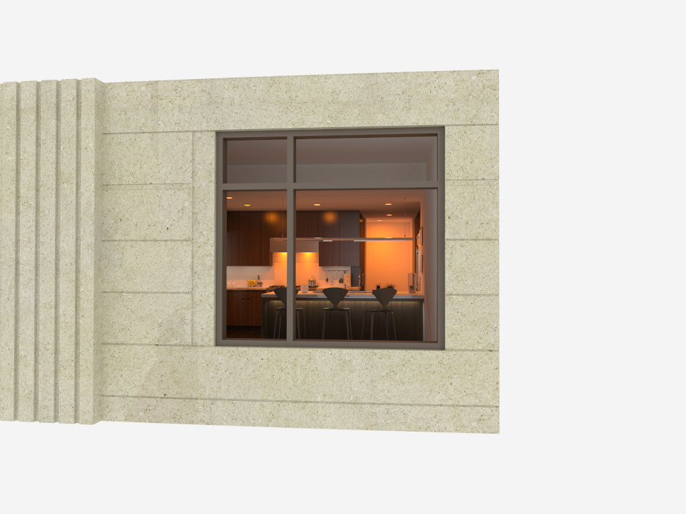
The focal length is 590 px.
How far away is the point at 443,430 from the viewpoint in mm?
5752

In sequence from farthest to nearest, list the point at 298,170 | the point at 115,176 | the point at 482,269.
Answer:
1. the point at 298,170
2. the point at 115,176
3. the point at 482,269

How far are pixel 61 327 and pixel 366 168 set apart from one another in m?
5.03

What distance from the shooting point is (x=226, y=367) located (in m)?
5.99

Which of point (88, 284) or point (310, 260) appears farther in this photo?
point (310, 260)

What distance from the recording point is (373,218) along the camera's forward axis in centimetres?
1523

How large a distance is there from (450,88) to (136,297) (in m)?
3.80

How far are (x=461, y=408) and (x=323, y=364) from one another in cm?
140

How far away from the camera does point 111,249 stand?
6.16 metres

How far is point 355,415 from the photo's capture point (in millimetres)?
5838

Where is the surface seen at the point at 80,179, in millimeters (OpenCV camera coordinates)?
(-2697, -794, 6094)

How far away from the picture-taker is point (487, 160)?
18.8ft

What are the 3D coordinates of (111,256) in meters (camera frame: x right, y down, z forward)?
(-2.40, 0.00, 6.16)

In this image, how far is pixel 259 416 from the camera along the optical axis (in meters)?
5.94

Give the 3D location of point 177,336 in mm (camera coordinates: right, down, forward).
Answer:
(-1690, 809, 6057)

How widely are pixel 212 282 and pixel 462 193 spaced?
8.69 ft

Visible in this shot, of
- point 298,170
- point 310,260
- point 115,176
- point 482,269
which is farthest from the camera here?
point 310,260

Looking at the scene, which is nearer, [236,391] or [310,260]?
[236,391]

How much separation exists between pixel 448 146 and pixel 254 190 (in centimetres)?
201

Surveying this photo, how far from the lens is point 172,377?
6.06 metres

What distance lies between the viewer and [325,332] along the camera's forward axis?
33.4ft

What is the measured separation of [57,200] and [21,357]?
5.44 ft

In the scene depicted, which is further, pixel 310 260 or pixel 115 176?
pixel 310 260
